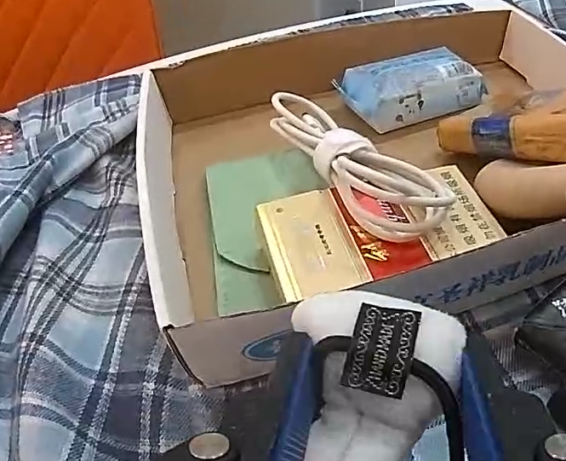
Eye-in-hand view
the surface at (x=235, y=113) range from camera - 30.3 cm
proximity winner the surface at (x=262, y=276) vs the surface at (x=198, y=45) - the surface at (x=262, y=276)
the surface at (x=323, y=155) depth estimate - 20.8 cm
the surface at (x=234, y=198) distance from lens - 24.0 cm
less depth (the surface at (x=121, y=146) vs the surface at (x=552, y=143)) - the surface at (x=552, y=143)
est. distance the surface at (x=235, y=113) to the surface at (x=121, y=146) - 7.0 cm
